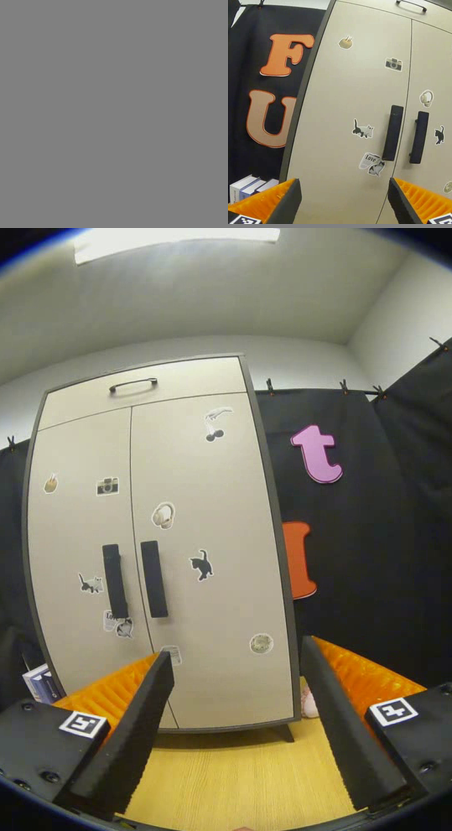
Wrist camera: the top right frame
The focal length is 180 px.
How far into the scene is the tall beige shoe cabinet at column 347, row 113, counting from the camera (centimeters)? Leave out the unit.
41.9
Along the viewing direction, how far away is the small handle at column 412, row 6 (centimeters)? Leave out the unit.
48.1
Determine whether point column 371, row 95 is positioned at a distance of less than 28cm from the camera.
no
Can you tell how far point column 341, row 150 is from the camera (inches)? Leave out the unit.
16.2
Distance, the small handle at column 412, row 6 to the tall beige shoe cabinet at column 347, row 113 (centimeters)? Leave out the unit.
48.3
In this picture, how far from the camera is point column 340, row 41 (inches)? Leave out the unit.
17.2
